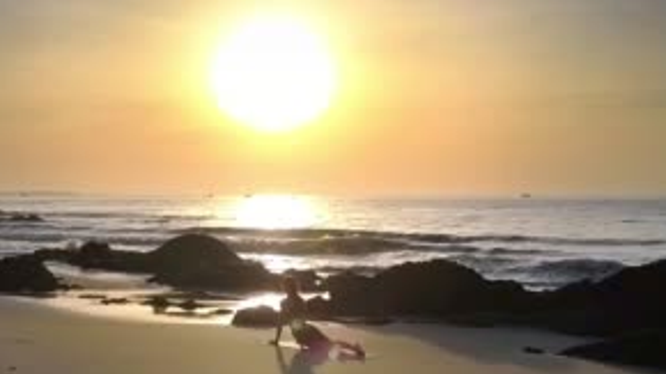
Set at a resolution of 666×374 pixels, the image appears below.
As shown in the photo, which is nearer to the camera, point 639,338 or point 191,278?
point 639,338

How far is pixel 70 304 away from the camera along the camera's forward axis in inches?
869

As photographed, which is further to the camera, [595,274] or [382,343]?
[595,274]

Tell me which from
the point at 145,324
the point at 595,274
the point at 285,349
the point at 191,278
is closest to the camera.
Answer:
the point at 285,349

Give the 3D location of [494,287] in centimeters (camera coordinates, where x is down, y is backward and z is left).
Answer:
(194, -2079, -310)

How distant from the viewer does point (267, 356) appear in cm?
1398

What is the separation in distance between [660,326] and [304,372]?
760 centimetres

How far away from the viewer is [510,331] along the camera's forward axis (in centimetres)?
1854

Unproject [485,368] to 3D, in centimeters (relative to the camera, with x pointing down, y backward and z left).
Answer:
(228, -1358, -191)

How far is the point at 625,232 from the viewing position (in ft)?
232

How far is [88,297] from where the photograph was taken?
80.4 ft

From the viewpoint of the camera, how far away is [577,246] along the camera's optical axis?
5673 centimetres

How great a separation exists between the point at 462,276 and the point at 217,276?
9903 mm

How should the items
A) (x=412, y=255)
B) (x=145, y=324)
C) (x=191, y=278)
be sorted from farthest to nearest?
(x=412, y=255), (x=191, y=278), (x=145, y=324)

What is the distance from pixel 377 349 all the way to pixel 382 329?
10.2ft

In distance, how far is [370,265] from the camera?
1809 inches

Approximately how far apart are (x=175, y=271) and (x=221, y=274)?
6.96 ft

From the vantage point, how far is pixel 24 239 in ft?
194

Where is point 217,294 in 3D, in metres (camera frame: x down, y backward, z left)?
(2.69, -26.75, 2.89)

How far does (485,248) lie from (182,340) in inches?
1644

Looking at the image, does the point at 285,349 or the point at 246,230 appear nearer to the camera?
the point at 285,349

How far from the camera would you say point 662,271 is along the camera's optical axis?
1902 cm

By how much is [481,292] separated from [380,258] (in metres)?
30.3
